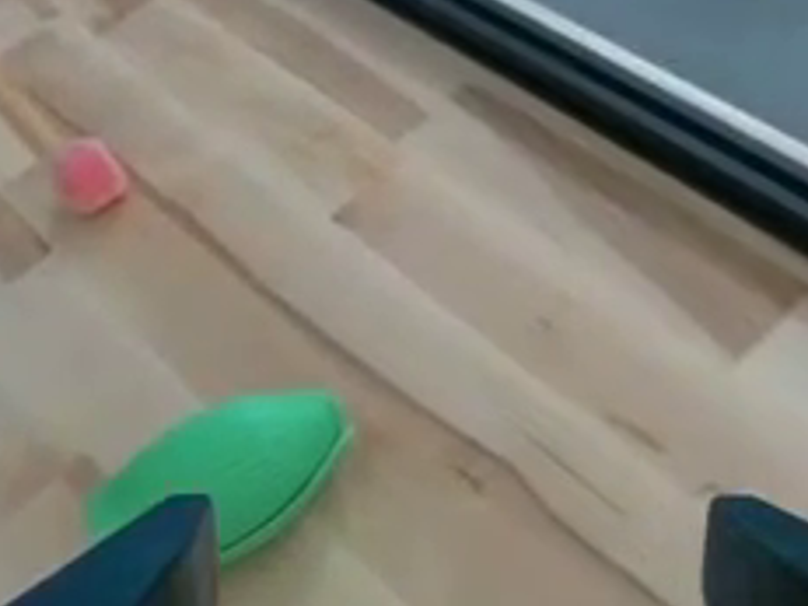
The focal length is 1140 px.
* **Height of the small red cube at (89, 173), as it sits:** 17 millimeters
